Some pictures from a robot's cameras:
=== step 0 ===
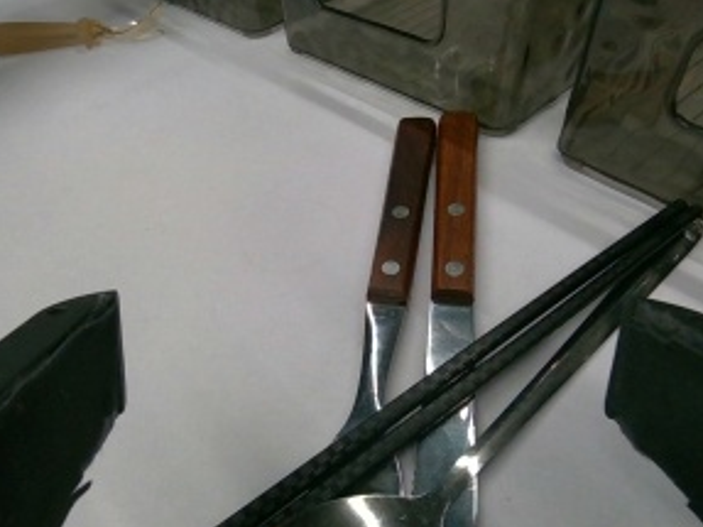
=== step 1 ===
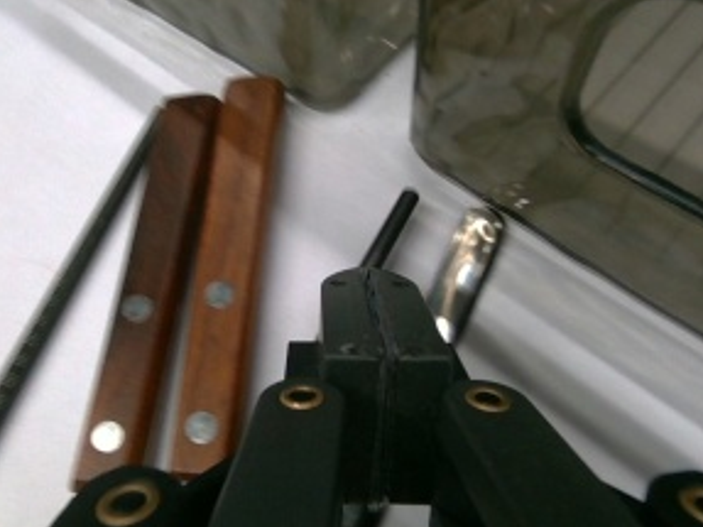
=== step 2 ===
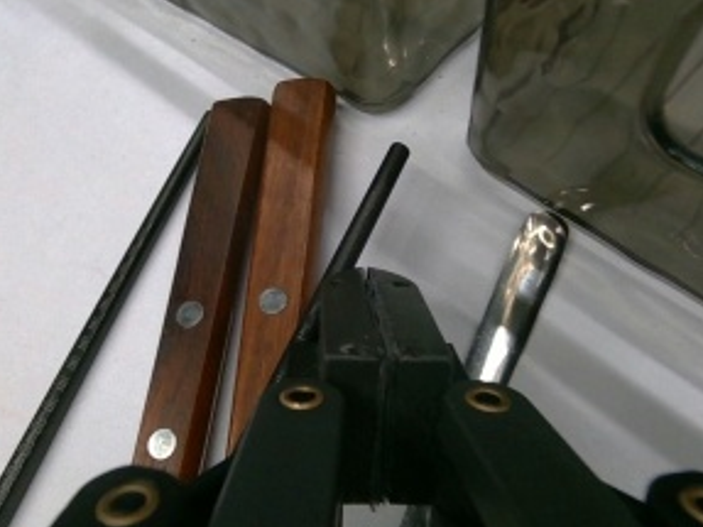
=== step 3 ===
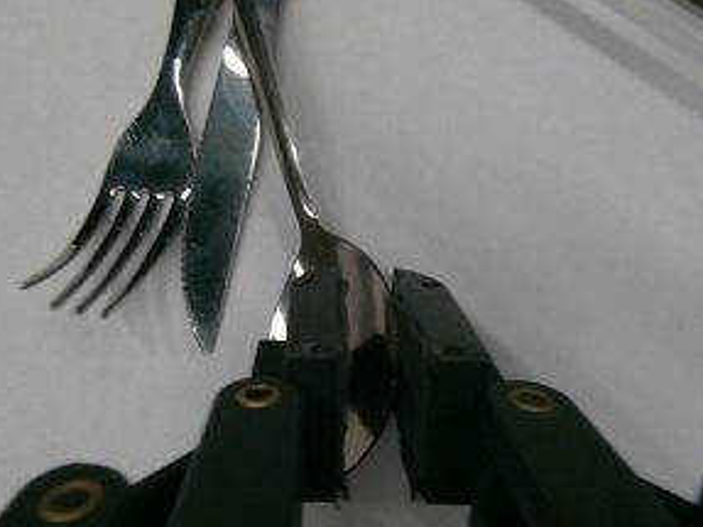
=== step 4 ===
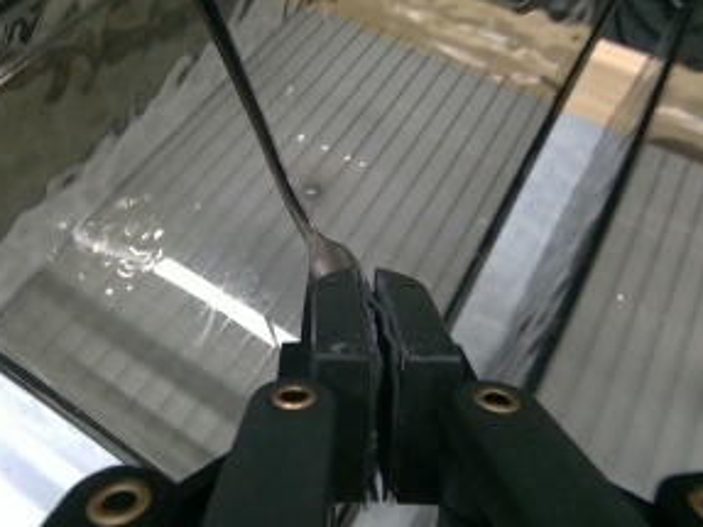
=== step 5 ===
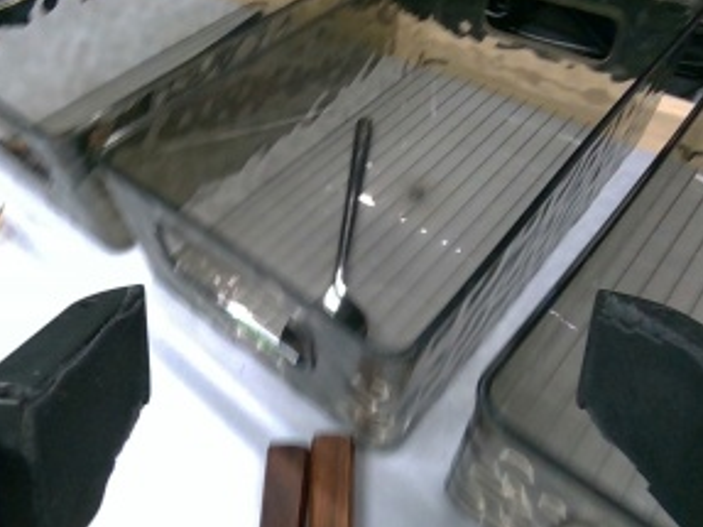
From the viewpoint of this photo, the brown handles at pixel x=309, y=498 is 0.187 meters away.
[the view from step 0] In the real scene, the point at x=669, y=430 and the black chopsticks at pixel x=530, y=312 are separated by 0.086 meters, point to point.
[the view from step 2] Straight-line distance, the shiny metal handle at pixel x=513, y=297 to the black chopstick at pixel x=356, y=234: 0.036 meters.
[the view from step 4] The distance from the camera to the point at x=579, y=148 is 0.258 meters.
